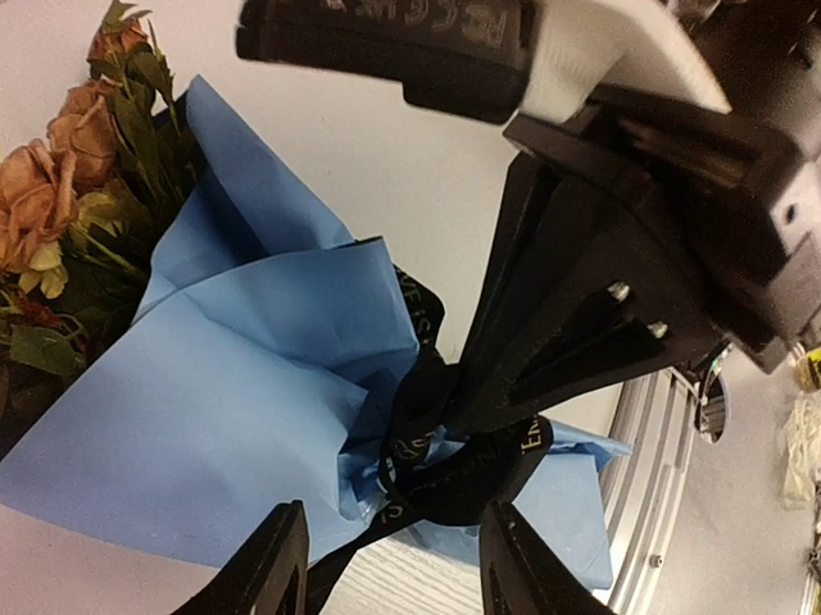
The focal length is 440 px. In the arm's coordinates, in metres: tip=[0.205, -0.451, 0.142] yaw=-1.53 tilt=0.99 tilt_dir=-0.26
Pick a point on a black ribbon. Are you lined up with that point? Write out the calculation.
Black ribbon: pixel (431, 472)
Where the gripper would land if lowered straight down: (327, 514)
Gap right in the picture: about 0.042 m
Gap up in the picture: about 0.018 m
Picture right, in the arm's axes = (cos(yaw), sin(yaw)) = (cos(-1.53), sin(-1.53)) = (0.041, -0.999)
Picture up, in the arm's axes = (-sin(yaw), cos(yaw)) = (0.999, 0.041)
Move = gap right * picture right + gap up * picture up = 0.042 * (0.041, -0.999) + 0.018 * (0.999, 0.041) = (0.020, -0.041) m
Target = tip + move = (0.205, -0.451) + (0.020, -0.041) = (0.225, -0.492) m
Distance to move = sqrt(0.020^2 + (-0.041)^2) = 0.046 m
Lined up (within 0.02 m)? 0.046 >= 0.02, so no
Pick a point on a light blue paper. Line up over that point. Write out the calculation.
Light blue paper: pixel (244, 385)
Where the gripper would land if lowered straight down: (327, 514)
Gap right in the picture: about -0.036 m
Gap up in the picture: about 0.042 m
Picture right, in the arm's axes = (cos(yaw), sin(yaw)) = (cos(-1.53), sin(-1.53)) = (0.041, -0.999)
Picture up, in the arm's axes = (-sin(yaw), cos(yaw)) = (0.999, 0.041)
Move = gap right * picture right + gap up * picture up = -0.036 * (0.041, -0.999) + 0.042 * (0.999, 0.041) = (0.040, 0.038) m
Target = tip + move = (0.205, -0.451) + (0.040, 0.038) = (0.245, -0.413) m
Distance to move = sqrt(0.040^2 + 0.038^2) = 0.055 m
Already lined up (within 0.02 m)? 0.055 >= 0.02, so no
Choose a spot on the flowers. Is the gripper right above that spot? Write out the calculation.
Flowers: pixel (58, 192)
Where the gripper would land if lowered straight down: (327, 514)
Gap right in the picture: about -0.142 m
Gap up in the picture: about 0.119 m
Picture right, in the arm's axes = (cos(yaw), sin(yaw)) = (cos(-1.53), sin(-1.53)) = (0.041, -0.999)
Picture up, in the arm's axes = (-sin(yaw), cos(yaw)) = (0.999, 0.041)
Move = gap right * picture right + gap up * picture up = -0.142 * (0.041, -0.999) + 0.119 * (0.999, 0.041) = (0.113, 0.147) m
Target = tip + move = (0.205, -0.451) + (0.113, 0.147) = (0.318, -0.304) m
Distance to move = sqrt(0.113^2 + 0.147^2) = 0.185 m
Lined up (within 0.02 m)? 0.185 >= 0.02, so no
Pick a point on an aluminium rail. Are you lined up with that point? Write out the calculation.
Aluminium rail: pixel (648, 449)
Where the gripper would land if lowered straight down: (327, 514)
Gap right in the picture: about 0.277 m
Gap up in the picture: about 0.035 m
Picture right, in the arm's axes = (cos(yaw), sin(yaw)) = (cos(-1.53), sin(-1.53)) = (0.041, -0.999)
Picture up, in the arm's axes = (-sin(yaw), cos(yaw)) = (0.999, 0.041)
Move = gap right * picture right + gap up * picture up = 0.277 * (0.041, -0.999) + 0.035 * (0.999, 0.041) = (0.046, -0.275) m
Target = tip + move = (0.205, -0.451) + (0.046, -0.275) = (0.251, -0.726) m
Distance to move = sqrt(0.046^2 + (-0.275)^2) = 0.279 m
Lined up (within 0.02 m)? 0.279 >= 0.02, so no
